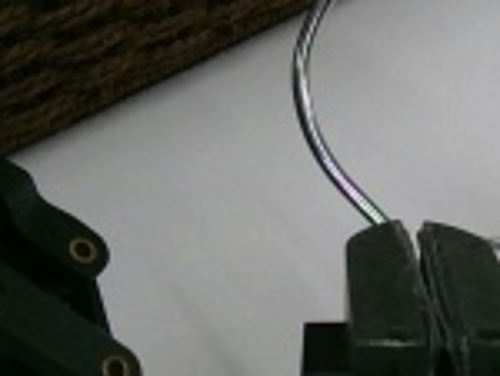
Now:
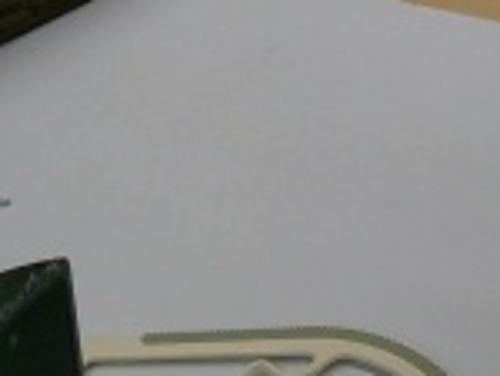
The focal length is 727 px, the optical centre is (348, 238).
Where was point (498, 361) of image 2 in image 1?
out of view
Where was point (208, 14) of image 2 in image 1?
out of view
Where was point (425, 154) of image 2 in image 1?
out of view
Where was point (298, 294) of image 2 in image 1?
out of view
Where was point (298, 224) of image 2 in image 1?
out of view
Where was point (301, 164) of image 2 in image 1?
out of view
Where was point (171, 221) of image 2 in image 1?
out of view
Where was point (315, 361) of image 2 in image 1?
out of view
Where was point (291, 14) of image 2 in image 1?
out of view
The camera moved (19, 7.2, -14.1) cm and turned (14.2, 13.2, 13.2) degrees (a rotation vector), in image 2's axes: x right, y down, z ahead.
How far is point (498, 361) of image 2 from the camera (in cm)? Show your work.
In image 1: out of view, so can't triangulate
Depth by eye: about 25.8 cm
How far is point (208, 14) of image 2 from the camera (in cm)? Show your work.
In image 1: out of view, so can't triangulate
Depth by eye: about 49.3 cm
